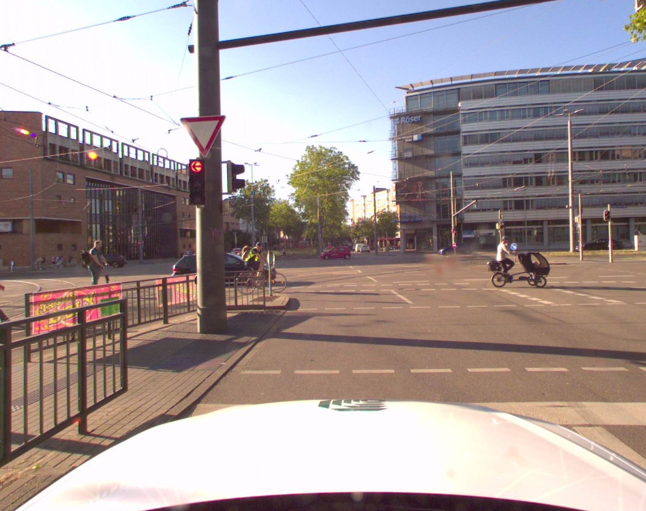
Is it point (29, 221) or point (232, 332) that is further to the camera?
point (29, 221)

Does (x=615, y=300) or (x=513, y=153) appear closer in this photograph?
(x=615, y=300)

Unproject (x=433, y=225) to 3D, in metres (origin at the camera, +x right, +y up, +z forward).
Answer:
(17.02, 4.52, 61.64)

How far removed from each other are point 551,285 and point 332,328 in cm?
986

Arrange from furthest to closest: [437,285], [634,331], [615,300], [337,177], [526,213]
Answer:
[337,177] → [526,213] → [437,285] → [615,300] → [634,331]

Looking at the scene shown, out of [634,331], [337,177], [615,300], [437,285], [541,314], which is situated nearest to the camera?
[634,331]

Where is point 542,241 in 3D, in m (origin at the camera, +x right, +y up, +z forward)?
(31.83, 1.97, 57.50)

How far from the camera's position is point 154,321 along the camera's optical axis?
8599 mm

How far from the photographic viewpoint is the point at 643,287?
43.0 ft

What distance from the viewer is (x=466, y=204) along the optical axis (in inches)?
2316

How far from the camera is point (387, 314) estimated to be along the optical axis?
904 centimetres

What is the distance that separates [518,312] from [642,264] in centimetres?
1847

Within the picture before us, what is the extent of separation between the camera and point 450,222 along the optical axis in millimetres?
60923

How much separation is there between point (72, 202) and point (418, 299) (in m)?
63.0

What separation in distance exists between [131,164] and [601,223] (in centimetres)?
7583

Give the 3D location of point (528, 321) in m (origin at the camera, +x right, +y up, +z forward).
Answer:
(4.04, -1.27, 7.84)

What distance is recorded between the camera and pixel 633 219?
181 ft

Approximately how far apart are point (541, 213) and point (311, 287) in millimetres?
51796

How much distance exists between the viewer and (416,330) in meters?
7.30

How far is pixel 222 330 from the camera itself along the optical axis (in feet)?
25.3

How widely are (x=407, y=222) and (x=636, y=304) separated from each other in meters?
54.6

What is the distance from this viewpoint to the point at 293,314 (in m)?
9.61

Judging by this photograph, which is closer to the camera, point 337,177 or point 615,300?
point 615,300
